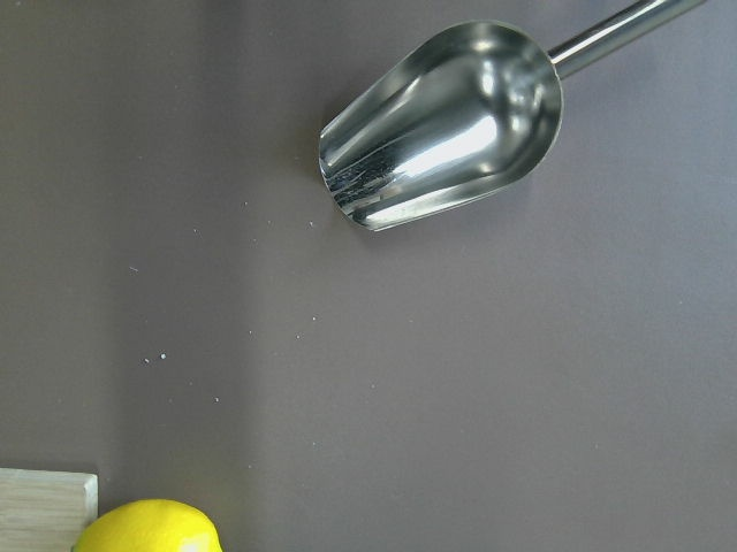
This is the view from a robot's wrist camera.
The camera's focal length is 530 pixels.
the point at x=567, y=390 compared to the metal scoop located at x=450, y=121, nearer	metal scoop located at x=450, y=121
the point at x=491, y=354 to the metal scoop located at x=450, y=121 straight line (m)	0.158
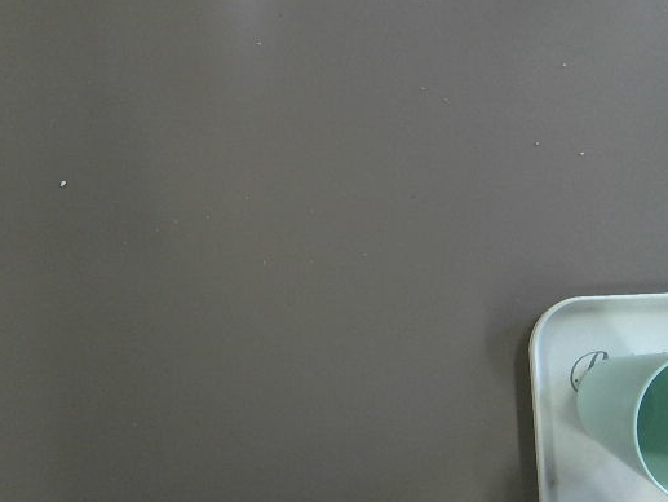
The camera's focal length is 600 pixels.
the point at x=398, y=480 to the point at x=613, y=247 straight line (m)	0.204
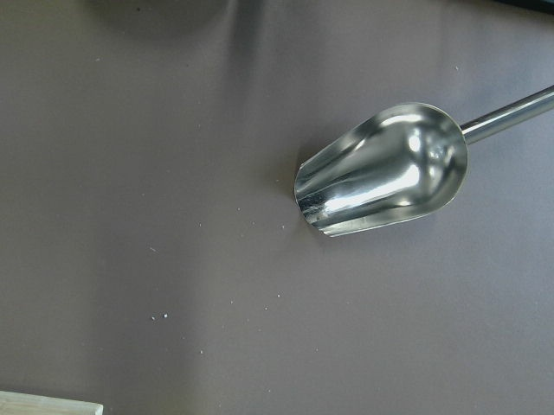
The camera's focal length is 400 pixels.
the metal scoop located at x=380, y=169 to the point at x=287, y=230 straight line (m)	0.099
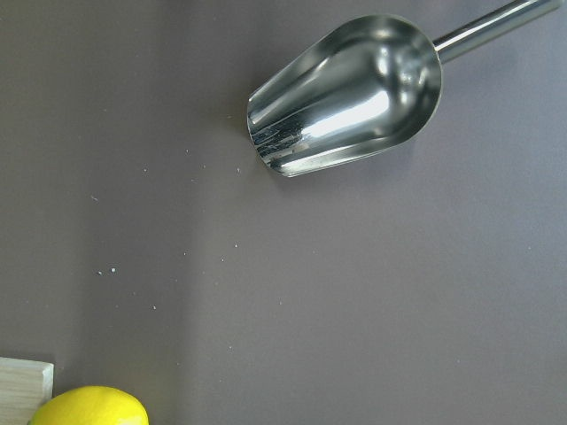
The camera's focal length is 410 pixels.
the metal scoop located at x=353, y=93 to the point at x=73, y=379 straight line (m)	0.329
